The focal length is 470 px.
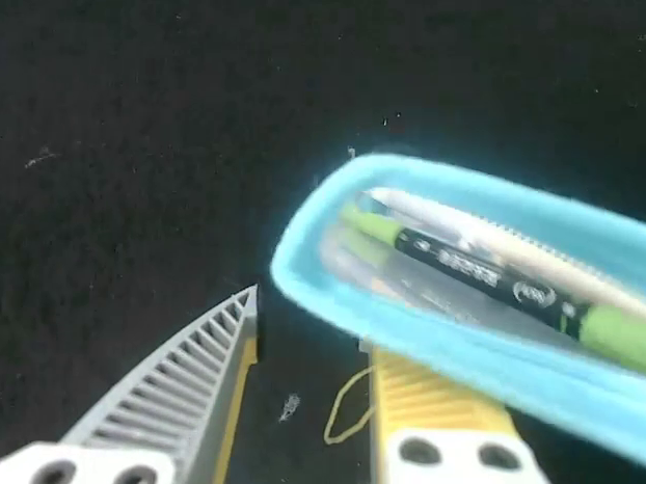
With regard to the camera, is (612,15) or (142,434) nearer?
(142,434)

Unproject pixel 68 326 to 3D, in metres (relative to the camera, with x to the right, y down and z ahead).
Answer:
(-0.152, 0.050, 0.280)

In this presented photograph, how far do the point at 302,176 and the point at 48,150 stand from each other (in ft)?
0.569

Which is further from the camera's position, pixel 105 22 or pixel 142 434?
pixel 105 22

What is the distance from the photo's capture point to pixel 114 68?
1.083 ft

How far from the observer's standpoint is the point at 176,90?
32.3 centimetres

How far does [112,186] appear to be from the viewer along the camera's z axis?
0.305 m

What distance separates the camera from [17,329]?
0.920 ft

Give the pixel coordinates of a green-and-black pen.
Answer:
(477, 280)

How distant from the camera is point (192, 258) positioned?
11.40 inches

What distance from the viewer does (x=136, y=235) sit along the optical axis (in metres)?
0.295

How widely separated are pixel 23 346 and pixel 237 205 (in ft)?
0.497

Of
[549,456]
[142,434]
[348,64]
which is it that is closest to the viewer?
[142,434]

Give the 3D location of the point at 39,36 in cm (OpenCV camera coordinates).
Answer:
(-20.8, -15.1, 34.1)

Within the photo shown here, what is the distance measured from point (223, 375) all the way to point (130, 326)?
199 millimetres

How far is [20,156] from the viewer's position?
1.028 feet

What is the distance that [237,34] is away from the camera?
334 mm

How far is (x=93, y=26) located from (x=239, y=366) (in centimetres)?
32.9

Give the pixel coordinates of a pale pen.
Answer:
(488, 236)
